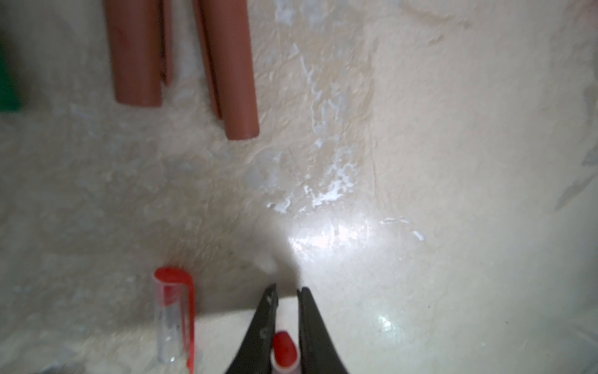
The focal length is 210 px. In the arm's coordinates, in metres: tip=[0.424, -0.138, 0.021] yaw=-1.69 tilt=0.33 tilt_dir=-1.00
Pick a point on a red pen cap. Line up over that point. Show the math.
Red pen cap: at (285, 353)
Going straight down, the gripper lands at: (289, 300)
Gap right in the image ≈ -0.007 m
Gap up in the image ≈ 0.001 m
Image right, in the arm's axes = (cos(yaw), sin(yaw)) = (cos(-1.69), sin(-1.69)) = (-0.119, -0.993)
Image up, in the arm's axes = (-sin(yaw), cos(yaw)) = (0.993, -0.119)
Move = gap right × image right + gap up × image up = -0.007 × (-0.119, -0.993) + 0.001 × (0.993, -0.119) = (0.002, 0.007) m
Goal = tip + move = (0.424, -0.138) + (0.002, 0.007) = (0.426, -0.131) m
Distance to move = √(0.002² + 0.007²) = 0.007 m
Lined up to begin with (within 0.02 m)? 0.007 < 0.02, so yes
